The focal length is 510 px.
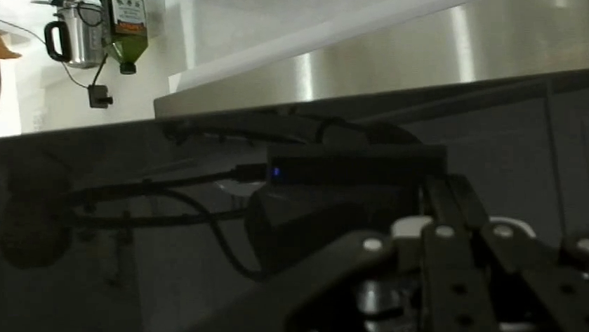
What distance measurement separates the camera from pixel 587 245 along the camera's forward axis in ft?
0.368

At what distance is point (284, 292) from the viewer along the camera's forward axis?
0.340ft

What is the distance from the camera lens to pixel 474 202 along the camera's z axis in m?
0.142

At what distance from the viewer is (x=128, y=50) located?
1565mm

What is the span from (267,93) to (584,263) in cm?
40.2

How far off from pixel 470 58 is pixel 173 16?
1.377 metres

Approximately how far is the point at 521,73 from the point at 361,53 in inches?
5.28

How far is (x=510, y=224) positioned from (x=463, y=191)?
0.079ft

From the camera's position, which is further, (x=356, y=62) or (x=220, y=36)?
(x=220, y=36)

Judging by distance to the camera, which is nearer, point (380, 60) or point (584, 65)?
point (584, 65)

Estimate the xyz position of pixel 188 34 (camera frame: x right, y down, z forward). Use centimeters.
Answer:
(-30.8, -38.7, 154.9)

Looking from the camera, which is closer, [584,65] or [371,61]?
[584,65]

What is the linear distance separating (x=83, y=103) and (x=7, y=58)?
508 millimetres

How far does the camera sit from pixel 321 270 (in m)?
0.110

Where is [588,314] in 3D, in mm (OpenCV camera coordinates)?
(51, 26, 85)

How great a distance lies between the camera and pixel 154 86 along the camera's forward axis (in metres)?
1.706

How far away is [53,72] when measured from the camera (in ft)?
7.276

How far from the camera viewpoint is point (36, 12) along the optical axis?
185.9 cm

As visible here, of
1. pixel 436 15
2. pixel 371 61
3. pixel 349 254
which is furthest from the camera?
pixel 371 61

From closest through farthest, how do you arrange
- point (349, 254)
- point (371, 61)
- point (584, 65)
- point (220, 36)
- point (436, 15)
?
point (349, 254)
point (584, 65)
point (436, 15)
point (371, 61)
point (220, 36)

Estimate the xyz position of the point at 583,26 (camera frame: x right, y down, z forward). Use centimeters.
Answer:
(17.7, -8.6, 29.8)

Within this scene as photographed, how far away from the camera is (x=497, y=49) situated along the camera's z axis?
336mm
